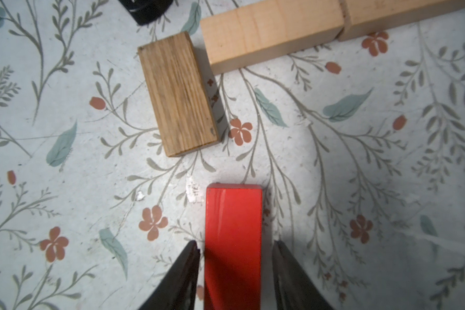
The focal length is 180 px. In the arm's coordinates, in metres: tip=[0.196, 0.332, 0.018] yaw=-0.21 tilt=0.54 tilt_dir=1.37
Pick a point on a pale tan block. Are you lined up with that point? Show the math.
Pale tan block: pixel (270, 32)
Spot straight below the gripper: (237, 250)
Gap right in the picture ≈ 0.016 m
Gap up in the picture ≈ 0.111 m
Picture right, in the arm's axes = (cos(yaw), sin(yaw)) = (cos(-0.21), sin(-0.21)) = (0.978, -0.208)
Picture up, in the arm's axes = (-sin(yaw), cos(yaw)) = (0.208, 0.978)
Move = gap right * picture right + gap up * picture up = 0.016 * (0.978, -0.208) + 0.111 * (0.208, 0.978) = (0.039, 0.105) m
New position = tip + move = (0.196, 0.332) + (0.039, 0.105) = (0.235, 0.437) m
Distance to move = sqrt(0.039^2 + 0.105^2) = 0.112 m
Lined up (within 0.02 m)? 0.112 >= 0.02, so no
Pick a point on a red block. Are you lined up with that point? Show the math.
Red block: pixel (232, 227)
Spot straight below the gripper: (237, 250)
Gap right in the picture ≈ -0.003 m
Gap up in the picture ≈ 0.015 m
Picture right, in the arm's axes = (cos(yaw), sin(yaw)) = (cos(-0.21), sin(-0.21)) = (0.978, -0.208)
Picture up, in the arm's axes = (-sin(yaw), cos(yaw)) = (0.208, 0.978)
Move = gap right * picture right + gap up * picture up = -0.003 * (0.978, -0.208) + 0.015 * (0.208, 0.978) = (0.000, 0.015) m
New position = tip + move = (0.196, 0.332) + (0.000, 0.015) = (0.196, 0.347) m
Distance to move = sqrt(0.000^2 + 0.015^2) = 0.015 m
Lined up (within 0.02 m)? 0.015 < 0.02, so yes
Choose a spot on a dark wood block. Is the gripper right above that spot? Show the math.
Dark wood block: pixel (178, 94)
Spot straight below the gripper: (237, 250)
Gap right in the picture ≈ -0.033 m
Gap up in the picture ≈ 0.079 m
Picture right, in the arm's axes = (cos(yaw), sin(yaw)) = (cos(-0.21), sin(-0.21)) = (0.978, -0.208)
Picture up, in the arm's axes = (-sin(yaw), cos(yaw)) = (0.208, 0.978)
Move = gap right * picture right + gap up * picture up = -0.033 * (0.978, -0.208) + 0.079 * (0.208, 0.978) = (-0.016, 0.084) m
New position = tip + move = (0.196, 0.332) + (-0.016, 0.084) = (0.180, 0.416) m
Distance to move = sqrt((-0.016)^2 + 0.084^2) = 0.086 m
Lined up (within 0.02 m)? 0.086 >= 0.02, so no
